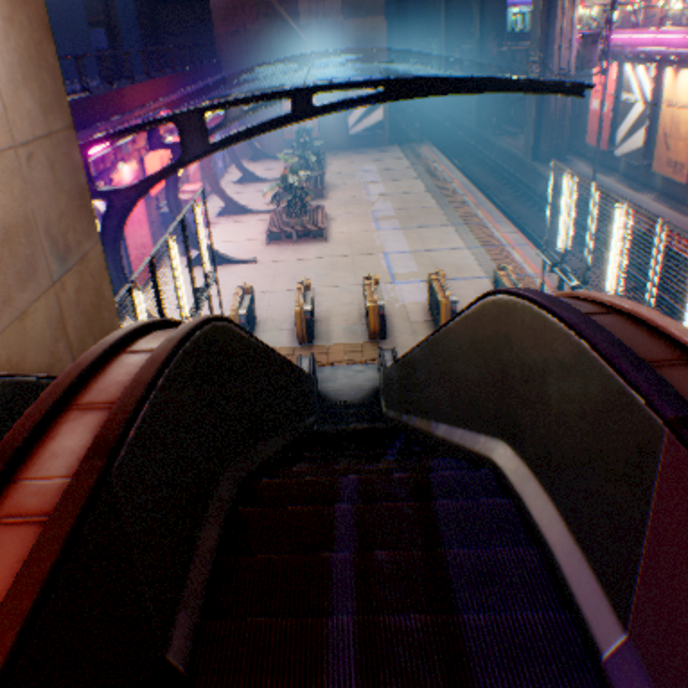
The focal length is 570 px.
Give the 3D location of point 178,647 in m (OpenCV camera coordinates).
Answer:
(-0.61, 1.09, 2.18)

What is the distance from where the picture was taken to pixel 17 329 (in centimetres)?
536

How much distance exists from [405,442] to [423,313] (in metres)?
11.2

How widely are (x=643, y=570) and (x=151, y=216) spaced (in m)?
23.2

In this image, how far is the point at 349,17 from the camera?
126 feet

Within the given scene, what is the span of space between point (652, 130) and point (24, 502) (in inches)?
1233

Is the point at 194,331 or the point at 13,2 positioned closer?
the point at 194,331

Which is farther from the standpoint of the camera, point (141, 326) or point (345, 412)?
point (345, 412)

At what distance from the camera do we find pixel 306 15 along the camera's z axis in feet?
125

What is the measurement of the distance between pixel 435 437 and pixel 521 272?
16475mm

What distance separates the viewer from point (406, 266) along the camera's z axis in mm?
21680

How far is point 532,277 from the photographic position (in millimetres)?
20246

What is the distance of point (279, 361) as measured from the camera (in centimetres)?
628

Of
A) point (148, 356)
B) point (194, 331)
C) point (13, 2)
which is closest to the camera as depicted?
point (148, 356)

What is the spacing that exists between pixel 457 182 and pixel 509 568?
31.8 meters

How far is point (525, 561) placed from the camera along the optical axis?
262cm

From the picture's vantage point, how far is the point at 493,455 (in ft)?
11.3

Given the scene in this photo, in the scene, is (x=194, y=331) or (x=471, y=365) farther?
(x=471, y=365)

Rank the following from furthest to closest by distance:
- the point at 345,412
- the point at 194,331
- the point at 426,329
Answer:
the point at 426,329, the point at 345,412, the point at 194,331

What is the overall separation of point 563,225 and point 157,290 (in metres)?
9.61

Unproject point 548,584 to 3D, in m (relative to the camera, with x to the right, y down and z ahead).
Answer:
(0.81, 0.95, 2.52)

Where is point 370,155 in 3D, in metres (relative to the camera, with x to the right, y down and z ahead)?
(1.87, -13.69, 40.41)

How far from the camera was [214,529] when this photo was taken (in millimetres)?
2761
